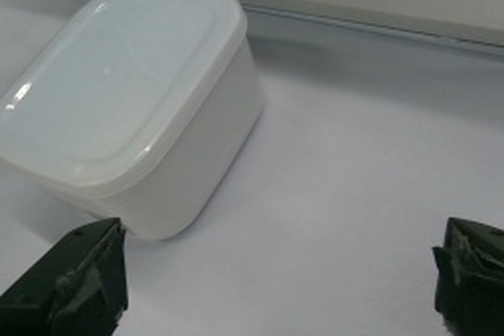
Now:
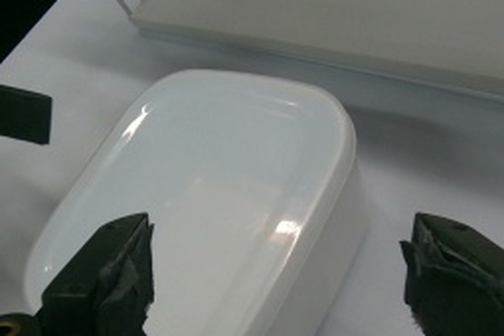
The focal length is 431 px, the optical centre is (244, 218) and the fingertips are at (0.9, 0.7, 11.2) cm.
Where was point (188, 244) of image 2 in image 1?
[119, 95]
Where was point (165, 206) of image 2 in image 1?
[103, 73]
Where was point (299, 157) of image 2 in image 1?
[204, 33]
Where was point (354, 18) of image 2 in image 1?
out of view
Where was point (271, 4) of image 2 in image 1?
out of view
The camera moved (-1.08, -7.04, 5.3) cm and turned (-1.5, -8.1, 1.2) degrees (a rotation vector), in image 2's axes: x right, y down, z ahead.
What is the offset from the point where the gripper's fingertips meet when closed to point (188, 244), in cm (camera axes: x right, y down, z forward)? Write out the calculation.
Same point in image 1: (119, 95)
Lens distortion: small
With the camera's turn undone = (119, 95) rotated by (1.5, 8.1, -1.2) degrees = (180, 89)
Disparity in y = 89 - 244 = -155 px
Pixels from centre = 89 - 218 = -129 px
Depth = (focal length * move down - pixels from centre * move ahead) / disparity = (431 * (-7.04) - (-129) * 5.3) / (-155) = (-3034.24 - (-683.7)) / (-155) = -2350.54 / (-155) = 15.2 cm
Right of the camera = (x - centre x) * depth / focal length = (188 - 244) * 15.2 / 431 = -2.0 cm
Down from the camera = (y - centre y) * depth / focal length = (244 - 218) * 15.2 / 431 = 0.9 cm
Offset = (right, down, depth) - fingertips = (-2.0, 0.9, 15.2) - (0.9, 0.7, 11.2) = (-2.9, 0.2, 4.0) cm
Would closing now pinch that exact spot? no
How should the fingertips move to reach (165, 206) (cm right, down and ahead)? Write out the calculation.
Same point in image 1: (103, 73)
Lens distortion: small
With the camera's turn undone = (103, 73) rotated by (1.5, 8.1, -1.2) degrees = (164, 68)
Disparity in y = 68 - 206 = -138 px
Pixels from centre = 68 - 218 = -150 px
Depth = (focal length * move down - pixels from centre * move ahead) / disparity = (431 * (-7.04) - (-150) * 5.3) / (-138) = (-3034.24 - (-795)) / (-138) = -2239.24 / (-138) = 16.2 cm
Right of the camera = (x - centre x) * depth / focal length = (165 - 244) * 16.2 / 431 = -3.0 cm
Down from the camera = (y - centre y) * depth / focal length = (206 - 218) * 16.2 / 431 = -0.5 cm
Offset = (right, down, depth) - fingertips = (-3.0, -0.5, 16.2) - (0.9, 0.7, 11.2) = (-3.9, -1.2, 5.0) cm
Would closing now pinch that exact spot? no
